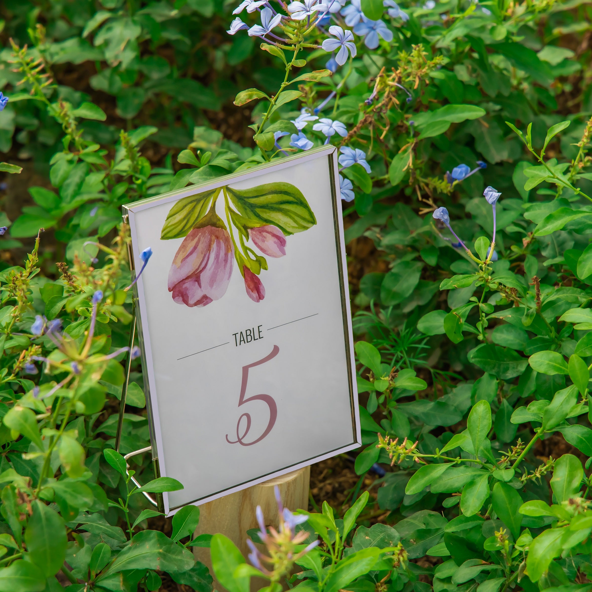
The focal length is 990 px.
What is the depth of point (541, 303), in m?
0.655
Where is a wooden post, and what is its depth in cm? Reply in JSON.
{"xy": [244, 509], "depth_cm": 65.2}
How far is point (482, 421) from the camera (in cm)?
58.5
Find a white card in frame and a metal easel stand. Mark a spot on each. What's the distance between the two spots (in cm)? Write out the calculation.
White card in frame: at (245, 326), depth: about 60.6 cm
Metal easel stand: at (123, 403), depth: about 59.1 cm
Gap in the image plane: about 8.5 cm
Depth gap = 60.6 - 59.1 = 1.5 cm
Distance = sqrt(gap in the image plane^2 + depth gap^2) = sqrt(8.5^2 + 1.5^2) = 8.6 cm
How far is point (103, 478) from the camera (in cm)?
66.1
